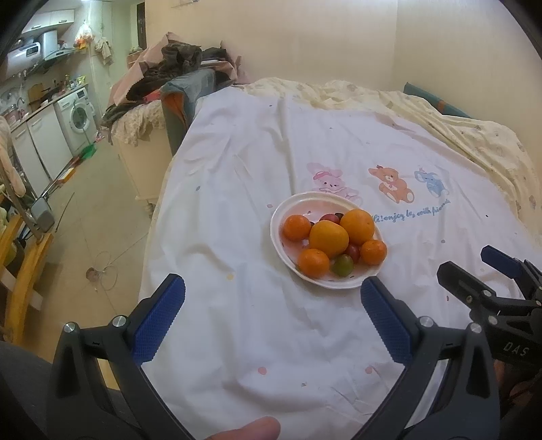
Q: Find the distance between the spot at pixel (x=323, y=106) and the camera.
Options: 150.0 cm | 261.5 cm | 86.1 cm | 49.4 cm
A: 86.1 cm
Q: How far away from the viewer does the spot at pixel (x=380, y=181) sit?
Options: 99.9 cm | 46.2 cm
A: 46.2 cm
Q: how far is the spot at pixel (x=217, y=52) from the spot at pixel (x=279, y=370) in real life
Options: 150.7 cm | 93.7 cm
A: 150.7 cm
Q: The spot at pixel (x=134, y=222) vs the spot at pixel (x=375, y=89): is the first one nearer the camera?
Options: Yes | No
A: Yes
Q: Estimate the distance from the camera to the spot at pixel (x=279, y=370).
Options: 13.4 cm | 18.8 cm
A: 18.8 cm
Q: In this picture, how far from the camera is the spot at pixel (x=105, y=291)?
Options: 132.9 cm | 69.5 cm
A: 69.5 cm
